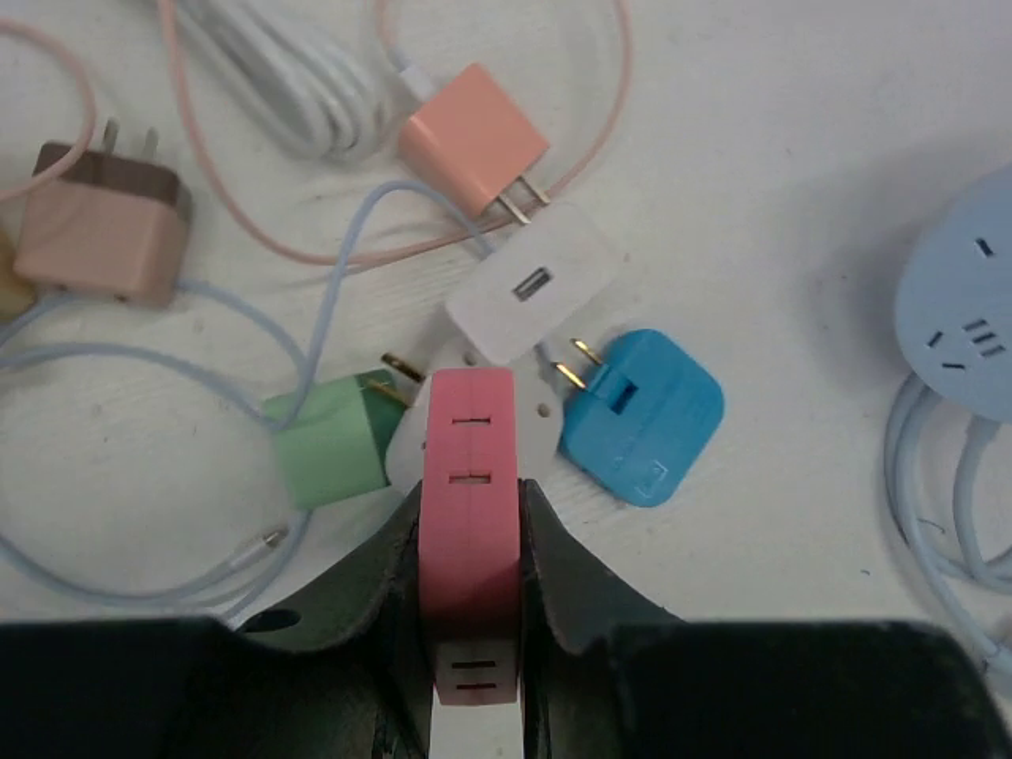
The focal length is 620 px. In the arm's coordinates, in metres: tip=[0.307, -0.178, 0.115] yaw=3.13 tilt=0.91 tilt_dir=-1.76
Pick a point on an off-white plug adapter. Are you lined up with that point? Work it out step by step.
Off-white plug adapter: pixel (539, 407)
Spot straight below the gripper: (435, 457)
Offset right in the image ≈ 0.039 m
Offset up in the image ≈ 0.019 m
Image right, in the arm's axes = (cos(yaw), sin(yaw)) = (cos(3.13), sin(3.13)) = (-1.000, 0.012)
Image up, in the arm's axes = (-sin(yaw), cos(yaw)) = (-0.012, -1.000)
Move = offset right · image right + offset up · image up = 0.039 · (-1.000, 0.012) + 0.019 · (-0.012, -1.000) = (-0.039, -0.019) m
Target = tip + move = (0.307, -0.178) + (-0.039, -0.019) = (0.268, -0.197) m
Distance to move = √((-0.039)² + (-0.019)²) = 0.043 m
Lined up (within 0.02 m)? 0.043 ≥ 0.02, so no
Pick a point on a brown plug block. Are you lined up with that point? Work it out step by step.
Brown plug block: pixel (16, 291)
Spot straight below the gripper: (435, 457)
Offset right in the image ≈ -0.137 m
Offset up in the image ≈ 0.054 m
Image right, in the arm's axes = (cos(yaw), sin(yaw)) = (cos(3.13), sin(3.13)) = (-1.000, 0.012)
Image up, in the arm's axes = (-sin(yaw), cos(yaw)) = (-0.012, -1.000)
Move = offset right · image right + offset up · image up = -0.137 · (-1.000, 0.012) + 0.054 · (-0.012, -1.000) = (0.136, -0.056) m
Target = tip + move = (0.307, -0.178) + (0.136, -0.056) = (0.443, -0.234) m
Distance to move = √(0.136² + (-0.056)²) = 0.147 m
Lined up (within 0.02 m)? 0.147 ≥ 0.02, so no
